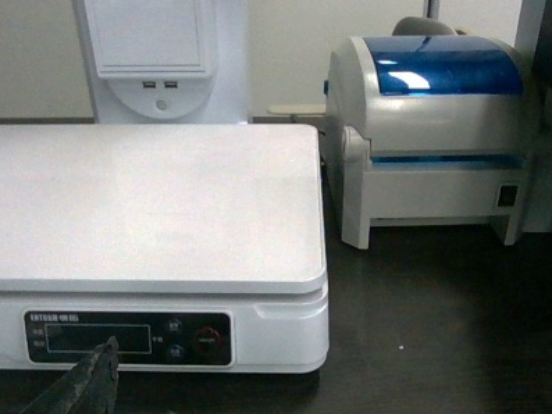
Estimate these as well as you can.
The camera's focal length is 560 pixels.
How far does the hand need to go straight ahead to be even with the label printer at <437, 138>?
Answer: 39.2 centimetres
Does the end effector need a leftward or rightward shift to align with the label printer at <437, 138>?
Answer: right
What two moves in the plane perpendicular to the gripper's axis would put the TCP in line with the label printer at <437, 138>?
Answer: right 11.5 centimetres / down 10.5 centimetres
